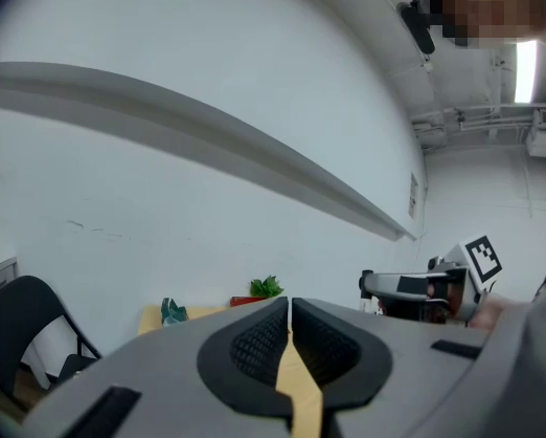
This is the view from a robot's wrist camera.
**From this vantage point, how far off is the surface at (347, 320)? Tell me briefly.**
The z-distance from the camera to the surface at (347, 320) is 69 millimeters.

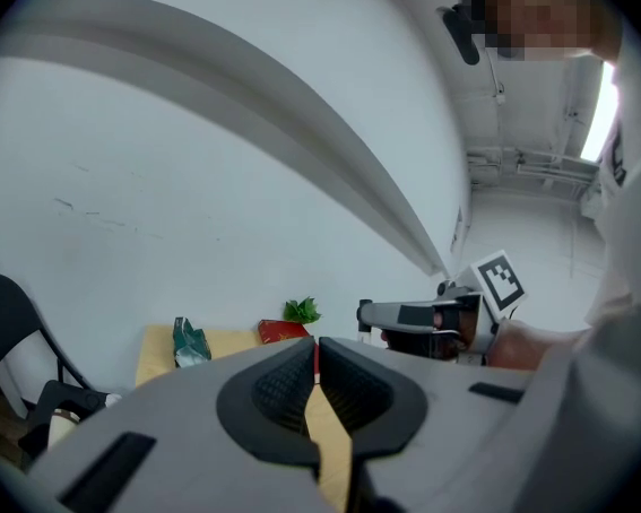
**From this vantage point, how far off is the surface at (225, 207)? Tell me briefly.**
The z-distance from the camera to the surface at (225, 207) is 441 millimeters.

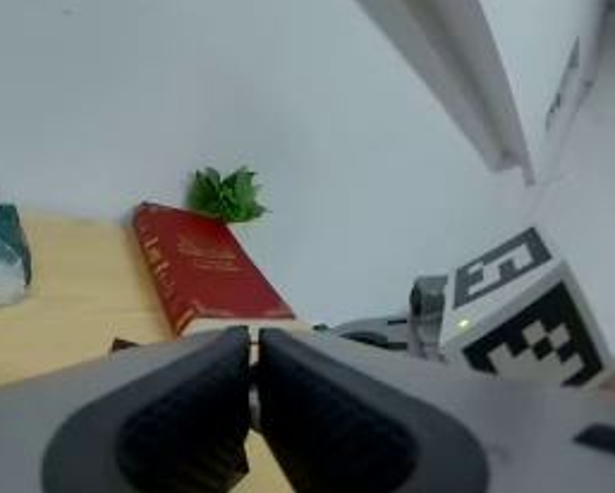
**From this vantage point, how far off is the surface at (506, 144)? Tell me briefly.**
The z-distance from the camera to the surface at (506, 144) is 1881 millimeters.

